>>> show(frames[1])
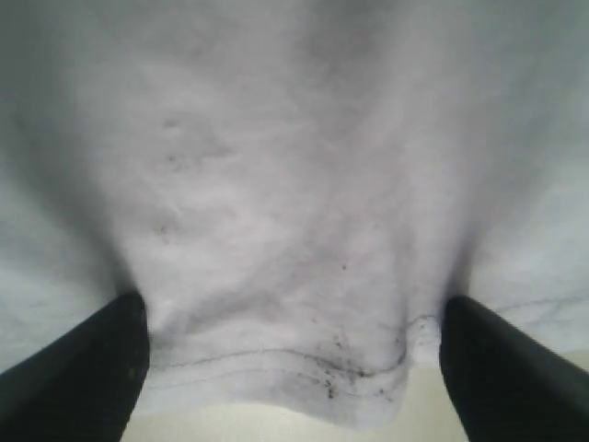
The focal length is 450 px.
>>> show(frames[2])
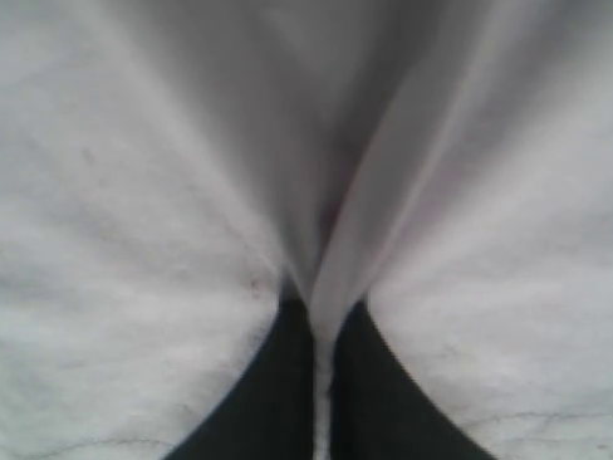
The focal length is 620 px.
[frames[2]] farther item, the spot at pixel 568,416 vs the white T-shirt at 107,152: The spot at pixel 568,416
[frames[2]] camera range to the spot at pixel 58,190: 10.2 cm
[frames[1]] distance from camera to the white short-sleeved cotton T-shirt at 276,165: 10.0 cm
